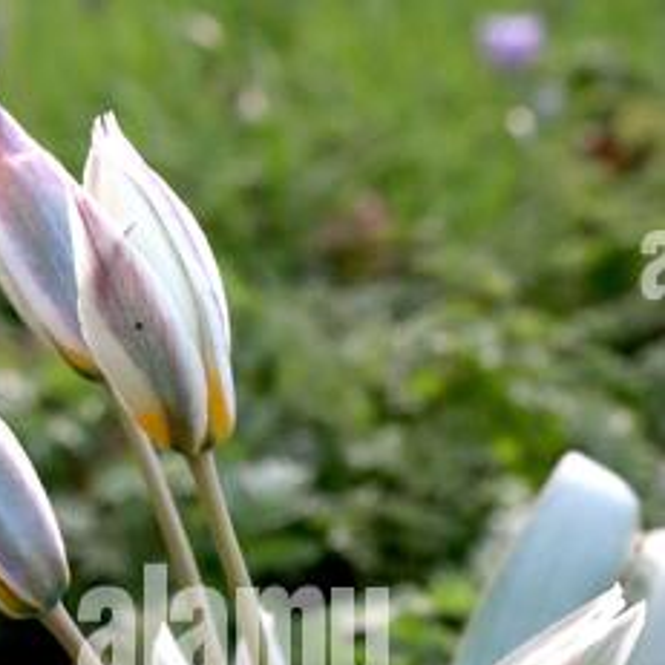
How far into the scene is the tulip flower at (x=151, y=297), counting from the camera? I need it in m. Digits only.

0.386

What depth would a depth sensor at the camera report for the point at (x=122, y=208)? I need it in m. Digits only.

0.389

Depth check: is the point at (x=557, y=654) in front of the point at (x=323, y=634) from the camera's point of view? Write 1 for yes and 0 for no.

1

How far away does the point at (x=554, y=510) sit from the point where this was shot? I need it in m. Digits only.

0.460

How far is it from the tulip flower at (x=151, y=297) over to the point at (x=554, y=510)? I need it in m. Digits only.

0.092

